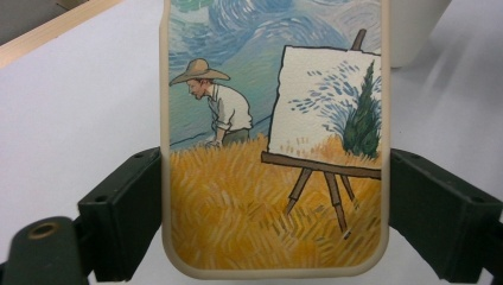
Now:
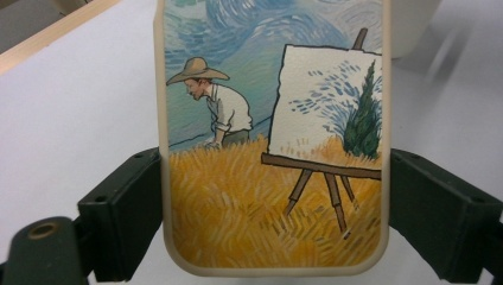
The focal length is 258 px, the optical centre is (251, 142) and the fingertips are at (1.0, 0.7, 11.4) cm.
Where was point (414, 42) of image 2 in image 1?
[415, 53]
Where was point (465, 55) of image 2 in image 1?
[462, 65]
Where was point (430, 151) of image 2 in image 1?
[429, 155]
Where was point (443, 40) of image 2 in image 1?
[441, 52]
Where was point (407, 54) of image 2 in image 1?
[407, 63]
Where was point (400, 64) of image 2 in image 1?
[400, 73]
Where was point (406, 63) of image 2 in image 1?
[405, 73]
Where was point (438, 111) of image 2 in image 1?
[435, 118]
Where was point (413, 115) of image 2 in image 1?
[412, 122]
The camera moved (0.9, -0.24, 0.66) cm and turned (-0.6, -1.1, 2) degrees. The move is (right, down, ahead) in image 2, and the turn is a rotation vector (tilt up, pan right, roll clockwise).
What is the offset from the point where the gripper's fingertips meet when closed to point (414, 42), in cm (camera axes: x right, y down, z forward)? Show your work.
Same point in image 1: (415, 53)
Lens distortion: small
Corrected for the turn = (415, 53) rotated by (0.6, 1.1, -2) degrees = (419, 43)
Disparity in x = 419 − 414 = 5 px, too small to triangulate
Estimated depth ≈ 22.2 cm
Right of the camera ≈ 14.2 cm
Down from the camera ≈ -8.7 cm
Offset = (right, down, depth) − fingertips = (14.2, -8.7, 22.2) − (1.0, 0.7, 11.4) = (13.2, -9.4, 10.8) cm
Between the fingers? no
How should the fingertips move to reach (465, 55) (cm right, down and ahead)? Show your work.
Same point in image 1: (462, 65)
Lens distortion: small
Corrected for the turn = (462, 65) rotated by (0.6, 1.1, -2) degrees = (468, 53)
Disparity in x = 468 − 465 = 3 px, too small to triangulate
Estimated depth ≈ 24.4 cm
Right of the camera ≈ 20.4 cm
Down from the camera ≈ -8.4 cm
Offset = (right, down, depth) − fingertips = (20.4, -8.4, 24.4) − (1.0, 0.7, 11.4) = (19.4, -9.1, 13.0) cm
Between the fingers? no
